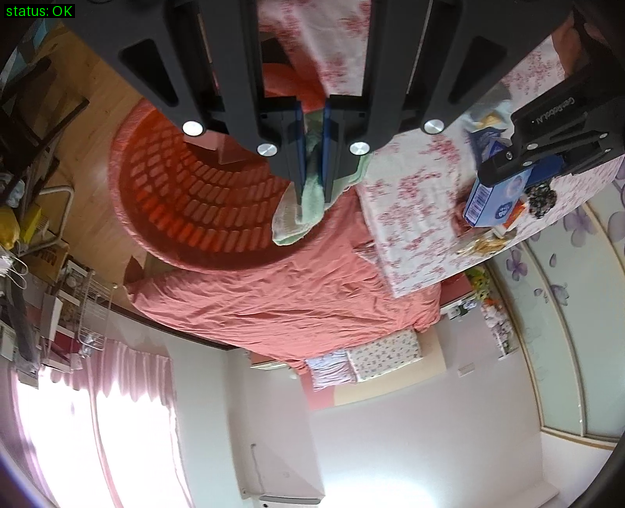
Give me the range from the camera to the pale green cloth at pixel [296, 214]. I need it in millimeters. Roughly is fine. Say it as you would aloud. One hundred twenty-five millimetres
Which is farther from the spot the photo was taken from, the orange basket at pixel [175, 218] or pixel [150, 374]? Pixel [150, 374]
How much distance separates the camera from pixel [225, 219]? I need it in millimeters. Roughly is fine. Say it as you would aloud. Three hundred seventy-seven millimetres
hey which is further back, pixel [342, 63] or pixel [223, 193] Pixel [223, 193]
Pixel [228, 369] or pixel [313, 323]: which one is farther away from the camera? Pixel [228, 369]
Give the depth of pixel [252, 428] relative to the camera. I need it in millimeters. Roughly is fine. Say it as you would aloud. Two thousand three hundred forty-four millimetres
